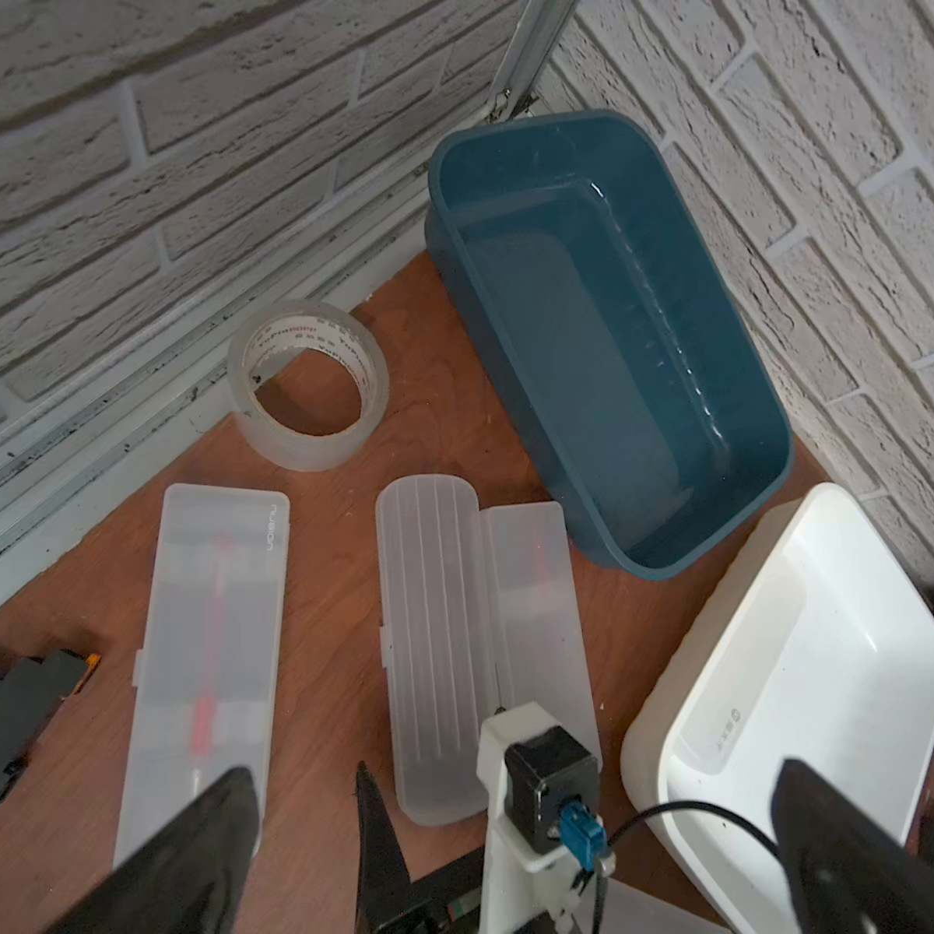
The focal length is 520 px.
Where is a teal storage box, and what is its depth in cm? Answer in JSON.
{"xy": [594, 339], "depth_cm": 50.0}
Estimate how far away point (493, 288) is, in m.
0.459
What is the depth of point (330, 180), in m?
0.423
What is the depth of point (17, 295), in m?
0.259
